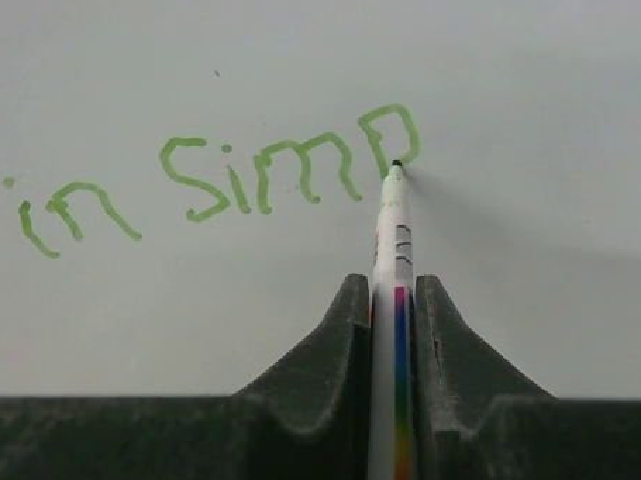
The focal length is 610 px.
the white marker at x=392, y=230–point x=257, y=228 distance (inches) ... 2.6
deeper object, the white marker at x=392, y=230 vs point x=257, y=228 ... point x=257, y=228
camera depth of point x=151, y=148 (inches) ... 8.3
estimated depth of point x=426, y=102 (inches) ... 7.4
